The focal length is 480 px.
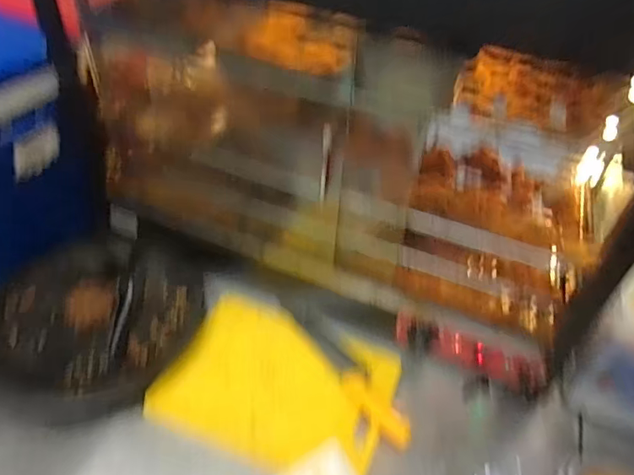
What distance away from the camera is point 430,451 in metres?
0.700

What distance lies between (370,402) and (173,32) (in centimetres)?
66.5

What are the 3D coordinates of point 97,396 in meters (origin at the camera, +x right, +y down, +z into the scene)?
(-0.327, 0.238, 0.727)

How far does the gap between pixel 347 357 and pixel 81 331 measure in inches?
17.34

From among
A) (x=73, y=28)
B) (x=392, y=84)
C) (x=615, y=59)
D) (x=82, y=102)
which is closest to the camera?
(x=615, y=59)

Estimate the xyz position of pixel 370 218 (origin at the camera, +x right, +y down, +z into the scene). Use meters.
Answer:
(0.079, -0.028, 0.713)

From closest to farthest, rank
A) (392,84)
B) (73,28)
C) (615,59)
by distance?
(615,59) → (392,84) → (73,28)

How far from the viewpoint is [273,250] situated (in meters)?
0.839

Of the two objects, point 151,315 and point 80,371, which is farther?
point 151,315

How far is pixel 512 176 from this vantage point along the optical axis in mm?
762

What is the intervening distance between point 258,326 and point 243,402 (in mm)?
147

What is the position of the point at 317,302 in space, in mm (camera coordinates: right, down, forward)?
(2, 123, 908)

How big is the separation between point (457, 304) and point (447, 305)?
16 mm

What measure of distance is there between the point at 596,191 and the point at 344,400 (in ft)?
1.809

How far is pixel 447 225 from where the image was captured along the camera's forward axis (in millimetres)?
688

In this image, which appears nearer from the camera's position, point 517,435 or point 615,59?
point 615,59

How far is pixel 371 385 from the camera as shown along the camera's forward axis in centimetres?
76.5

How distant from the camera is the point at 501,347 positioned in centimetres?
75.3

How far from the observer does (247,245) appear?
84.3cm

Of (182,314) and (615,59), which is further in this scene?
(182,314)

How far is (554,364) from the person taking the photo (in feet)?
2.351

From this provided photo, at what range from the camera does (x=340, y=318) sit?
877 mm

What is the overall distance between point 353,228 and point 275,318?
0.822 feet
